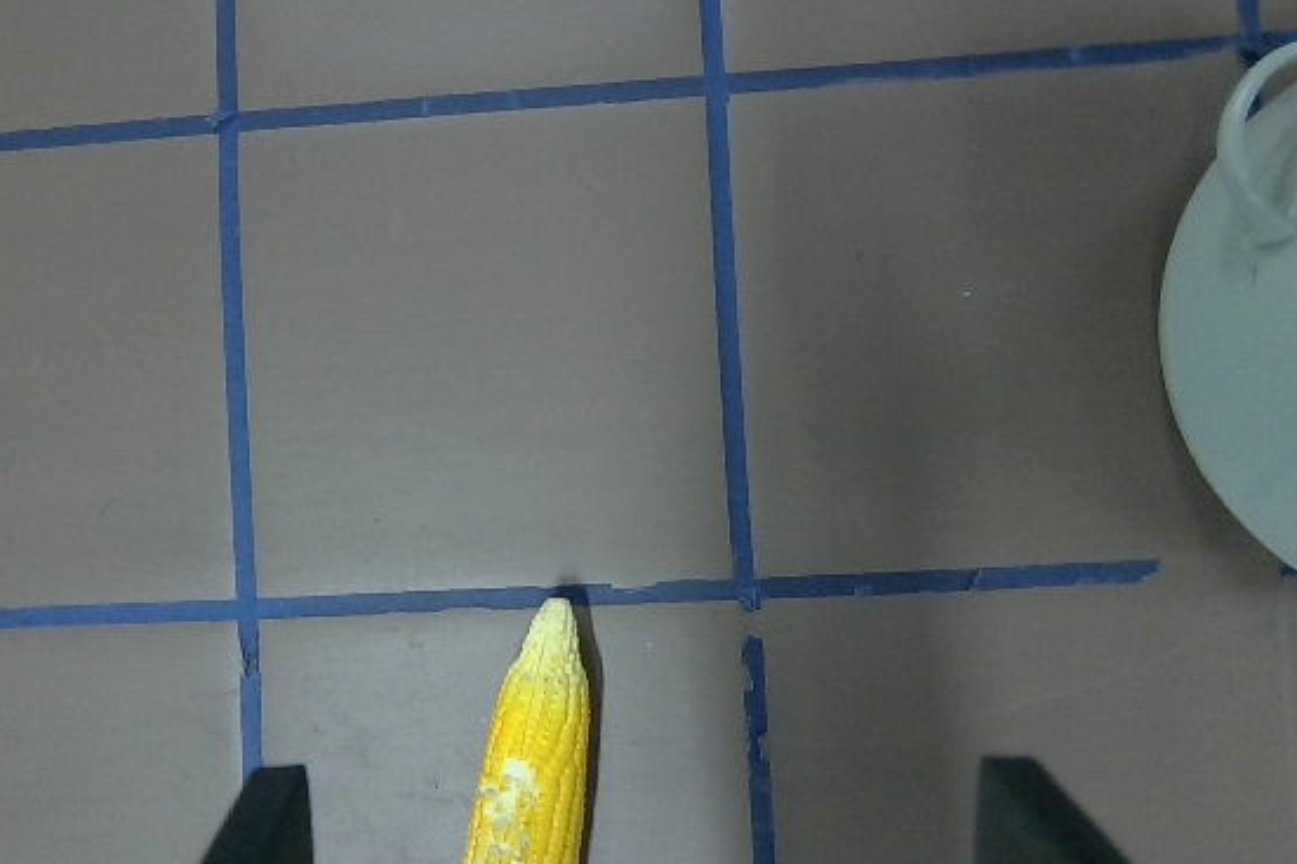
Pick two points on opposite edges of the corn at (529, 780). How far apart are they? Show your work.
True size ≈ 4.6 cm
Edges: (481, 774), (584, 788)
Size in the image = √((584 − 481)² + (788 − 774)²) = 104 px
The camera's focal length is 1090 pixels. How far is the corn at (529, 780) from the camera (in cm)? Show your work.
Distance = focal length × true size / size in the image = 1090 × 4.6 / 104 = 48.2 cm
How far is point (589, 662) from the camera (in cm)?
51.2
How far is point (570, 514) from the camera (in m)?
0.52
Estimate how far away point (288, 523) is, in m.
0.53
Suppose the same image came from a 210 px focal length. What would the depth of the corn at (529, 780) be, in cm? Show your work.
Distance = focal length × true size / size in the image = 210 × 4.6 / 104 = 9.3 cm
